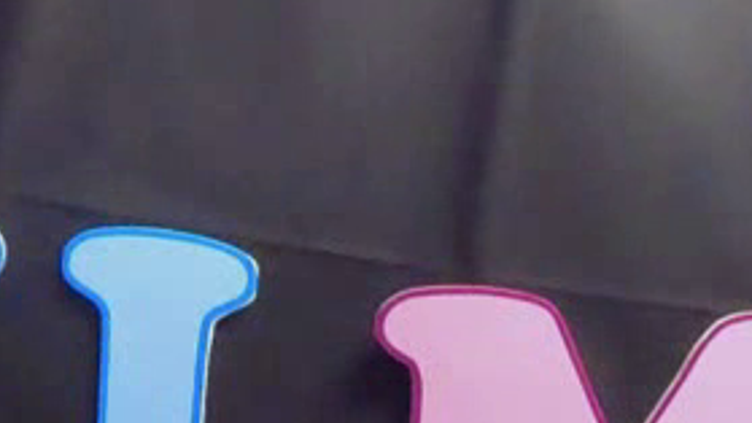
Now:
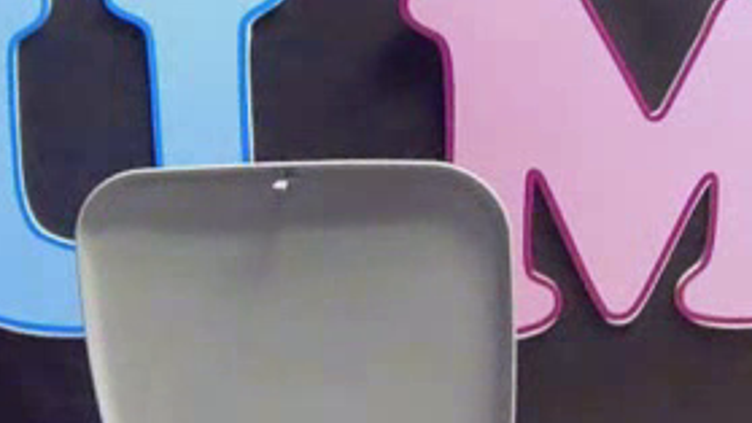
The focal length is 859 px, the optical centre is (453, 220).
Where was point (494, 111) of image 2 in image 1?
out of view
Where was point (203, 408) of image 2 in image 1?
out of view
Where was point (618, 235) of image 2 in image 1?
out of view
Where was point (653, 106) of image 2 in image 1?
out of view
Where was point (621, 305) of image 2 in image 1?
out of view
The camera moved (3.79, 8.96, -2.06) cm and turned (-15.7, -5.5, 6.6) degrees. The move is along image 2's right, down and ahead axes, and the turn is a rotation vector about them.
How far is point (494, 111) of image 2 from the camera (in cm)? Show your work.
Match in image 1: out of view, so can't triangulate
Depth by eye ≈ 60.4 cm
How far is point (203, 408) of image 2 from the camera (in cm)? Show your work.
Match in image 1: out of view, so can't triangulate
Depth by eye ≈ 37.5 cm
